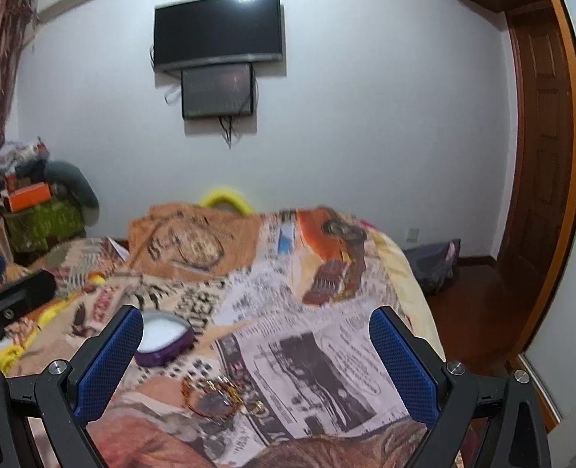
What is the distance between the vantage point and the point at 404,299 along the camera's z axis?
21.48 inches

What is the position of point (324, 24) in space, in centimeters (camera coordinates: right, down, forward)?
(25.2, -119.6, 123.6)

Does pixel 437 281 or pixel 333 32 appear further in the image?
pixel 437 281

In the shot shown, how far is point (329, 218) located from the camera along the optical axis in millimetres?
896

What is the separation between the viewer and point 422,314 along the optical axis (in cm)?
54.9

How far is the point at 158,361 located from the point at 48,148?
202.2 centimetres

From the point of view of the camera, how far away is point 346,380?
0.314 m

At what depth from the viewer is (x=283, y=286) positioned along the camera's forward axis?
1.763 feet

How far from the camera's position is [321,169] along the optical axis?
155.2cm

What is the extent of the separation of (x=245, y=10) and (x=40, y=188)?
1.549 m

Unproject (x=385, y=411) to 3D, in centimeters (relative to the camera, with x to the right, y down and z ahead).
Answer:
(11.9, 20.2, 25.4)

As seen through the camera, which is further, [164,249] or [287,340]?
[164,249]

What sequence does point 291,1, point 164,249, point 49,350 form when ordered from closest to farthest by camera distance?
point 49,350
point 164,249
point 291,1

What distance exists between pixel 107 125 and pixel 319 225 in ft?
4.852

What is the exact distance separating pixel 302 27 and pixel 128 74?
1.088 meters

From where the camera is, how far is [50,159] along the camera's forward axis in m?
1.263

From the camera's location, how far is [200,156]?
1.493 meters

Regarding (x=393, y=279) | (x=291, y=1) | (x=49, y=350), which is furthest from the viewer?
(x=291, y=1)

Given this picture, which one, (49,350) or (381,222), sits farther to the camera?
(381,222)

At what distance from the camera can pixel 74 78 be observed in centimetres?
121.2

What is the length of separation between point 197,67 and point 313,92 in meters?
0.660

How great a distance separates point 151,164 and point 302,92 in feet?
3.243

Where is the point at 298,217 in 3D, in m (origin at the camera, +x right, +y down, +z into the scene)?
(0.038, -0.058, 0.952)
